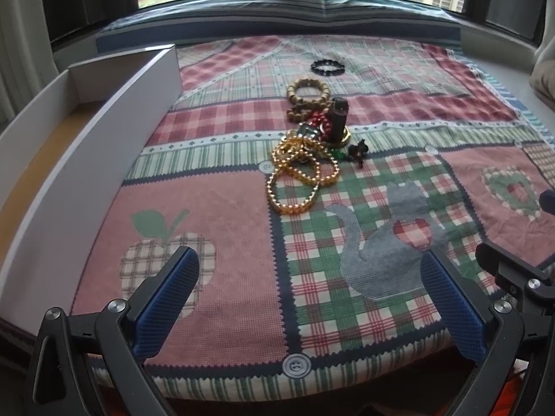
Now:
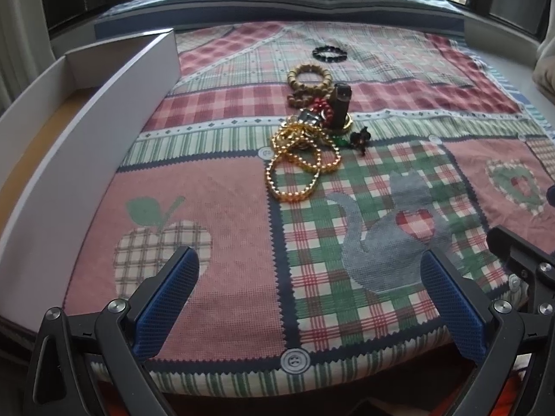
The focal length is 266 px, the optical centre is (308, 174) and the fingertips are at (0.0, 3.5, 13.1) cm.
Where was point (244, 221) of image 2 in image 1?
[246, 233]
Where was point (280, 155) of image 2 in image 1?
[281, 169]
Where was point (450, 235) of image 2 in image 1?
[447, 243]
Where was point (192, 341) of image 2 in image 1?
[197, 347]
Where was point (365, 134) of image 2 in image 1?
[363, 146]
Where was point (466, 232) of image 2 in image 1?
[462, 240]
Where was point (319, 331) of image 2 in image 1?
[319, 336]
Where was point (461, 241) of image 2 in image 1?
[458, 248]
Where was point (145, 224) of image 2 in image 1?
[150, 236]
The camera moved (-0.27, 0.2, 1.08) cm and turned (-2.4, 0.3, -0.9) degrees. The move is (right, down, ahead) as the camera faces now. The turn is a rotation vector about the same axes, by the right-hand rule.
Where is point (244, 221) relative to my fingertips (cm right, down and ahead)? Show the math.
Same point in image 1: (246, 233)
Lens distortion: small
Without the rotation = (246, 233) rotated by (2.4, -0.3, 0.9) degrees = (244, 220)
Parallax in y = 220 - 221 = -1 px, too small to triangulate
Depth ~ 25.7 cm
Right of the camera ~ -6.4 cm
Down from the camera ~ 4.7 cm
Offset = (right, down, depth) - fingertips = (-6.4, 4.7, 25.7) - (0.0, 3.5, 13.1) = (-6.4, 1.2, 12.6) cm
Would closing now pinch that exact spot? no
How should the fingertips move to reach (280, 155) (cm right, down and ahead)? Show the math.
Same point in image 1: (281, 169)
Lens distortion: small
Without the rotation = (281, 169) rotated by (2.4, -0.3, 0.9) degrees = (280, 157)
Parallax in y = 157 - 155 = 2 px, too small to triangulate
Depth ~ 31.7 cm
Right of the camera = (x - centre x) * depth / focal length = (280 - 308) * 31.7 / 266 = -3.3 cm
Down from the camera = (y - centre y) * depth / focal length = (155 - 174) * 31.7 / 266 = -2.3 cm
Offset = (right, down, depth) - fingertips = (-3.3, -2.3, 31.7) - (0.0, 3.5, 13.1) = (-3.3, -5.8, 18.6) cm
Would closing now pinch that exact spot? no
